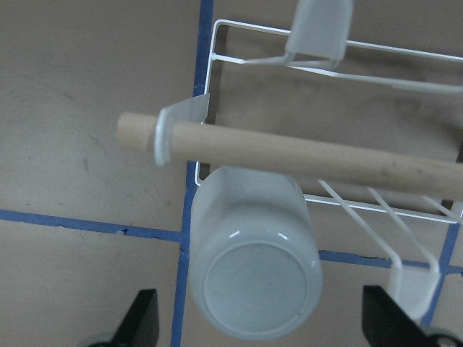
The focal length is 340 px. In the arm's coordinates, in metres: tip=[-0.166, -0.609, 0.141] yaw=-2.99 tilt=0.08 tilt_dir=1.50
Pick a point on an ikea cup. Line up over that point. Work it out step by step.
Ikea cup: at (252, 277)
Spot straight below the gripper: (258, 295)
Error right in the picture ≈ -0.002 m
Error up in the picture ≈ 0.019 m
Picture right, in the arm's axes = (cos(yaw), sin(yaw)) = (cos(-2.99), sin(-2.99)) = (-0.989, -0.151)
Picture up, in the arm's axes = (-sin(yaw), cos(yaw)) = (0.151, -0.989)
Move = error right × picture right + error up × picture up = -0.002 × (-0.989, -0.151) + 0.019 × (0.151, -0.989) = (0.005, -0.018) m
Target = tip + move = (-0.166, -0.609) + (0.005, -0.018) = (-0.161, -0.627) m
Length of the move = √(0.005² + (-0.018)²) = 0.019 m
Lined up before the move (within 0.02 m)? 0.019 < 0.02, so yes
